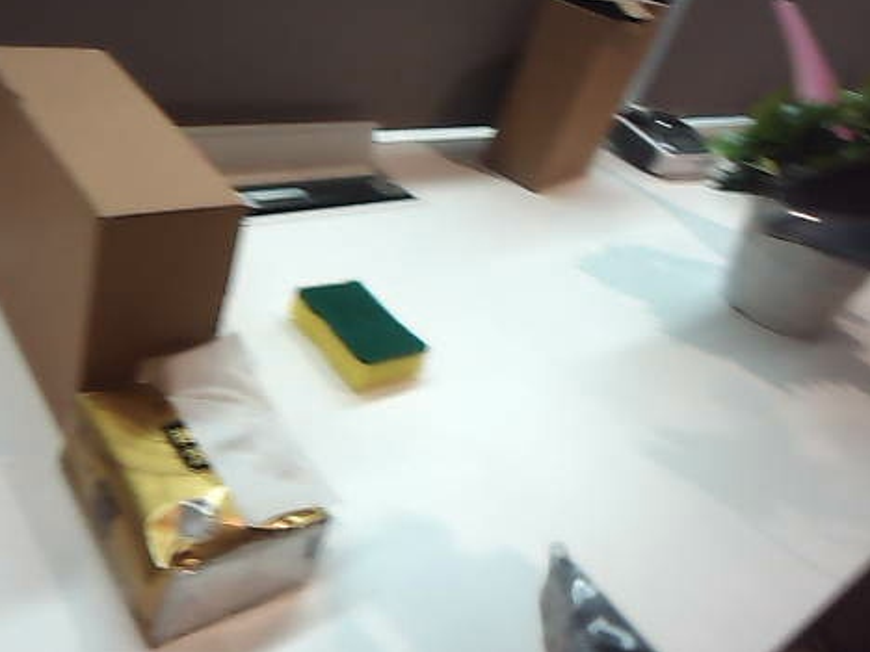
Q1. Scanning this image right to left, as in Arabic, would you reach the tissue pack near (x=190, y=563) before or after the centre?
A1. After

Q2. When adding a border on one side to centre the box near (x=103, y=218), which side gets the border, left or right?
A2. Left

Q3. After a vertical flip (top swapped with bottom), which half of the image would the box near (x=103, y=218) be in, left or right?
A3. Left

